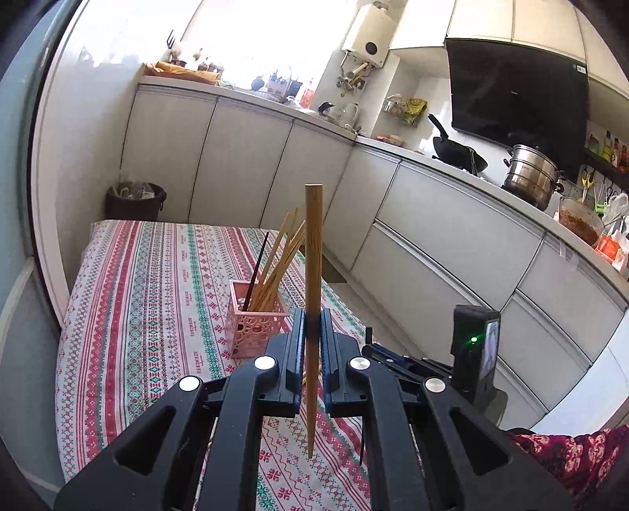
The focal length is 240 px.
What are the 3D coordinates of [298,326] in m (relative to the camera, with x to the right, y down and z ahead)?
(-0.007, 0.031, 0.107)

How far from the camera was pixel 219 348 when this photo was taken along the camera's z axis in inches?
13.65

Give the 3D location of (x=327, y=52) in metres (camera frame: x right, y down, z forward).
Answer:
(0.101, -1.610, 1.387)

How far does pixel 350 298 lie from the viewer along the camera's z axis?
48.88 inches

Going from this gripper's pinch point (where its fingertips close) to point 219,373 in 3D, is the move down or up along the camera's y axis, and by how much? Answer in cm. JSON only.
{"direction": "down", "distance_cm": 13.4}

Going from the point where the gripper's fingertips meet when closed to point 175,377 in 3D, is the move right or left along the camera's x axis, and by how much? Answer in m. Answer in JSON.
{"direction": "left", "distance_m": 0.192}

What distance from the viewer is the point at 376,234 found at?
3.789ft

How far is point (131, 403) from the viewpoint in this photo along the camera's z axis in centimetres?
19.3

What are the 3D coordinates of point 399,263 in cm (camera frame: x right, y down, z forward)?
(37.5, 2.6, 103.2)

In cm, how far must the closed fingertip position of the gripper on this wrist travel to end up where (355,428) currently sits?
27.5

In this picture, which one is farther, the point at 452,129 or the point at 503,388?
the point at 452,129

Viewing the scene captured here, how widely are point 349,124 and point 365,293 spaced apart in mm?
1270

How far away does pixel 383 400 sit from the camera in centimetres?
6.0

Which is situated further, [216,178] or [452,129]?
[452,129]

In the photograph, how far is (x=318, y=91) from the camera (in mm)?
1532

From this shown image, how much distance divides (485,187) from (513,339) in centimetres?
53.4

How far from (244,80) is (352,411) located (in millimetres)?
1886

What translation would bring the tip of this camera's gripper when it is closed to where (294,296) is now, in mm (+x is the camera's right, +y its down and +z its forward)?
(-46, 55, 415)

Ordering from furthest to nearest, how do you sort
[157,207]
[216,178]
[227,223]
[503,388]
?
[227,223], [216,178], [157,207], [503,388]

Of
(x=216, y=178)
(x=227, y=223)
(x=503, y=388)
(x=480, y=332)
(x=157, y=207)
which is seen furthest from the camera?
(x=227, y=223)

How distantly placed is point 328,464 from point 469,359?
0.23 meters

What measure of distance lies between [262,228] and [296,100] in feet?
3.31

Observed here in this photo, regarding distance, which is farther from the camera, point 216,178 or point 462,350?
point 216,178

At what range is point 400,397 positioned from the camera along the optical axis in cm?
6.2

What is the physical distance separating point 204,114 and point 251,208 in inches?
22.17

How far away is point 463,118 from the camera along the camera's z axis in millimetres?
1120

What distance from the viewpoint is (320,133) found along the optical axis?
3.890 feet
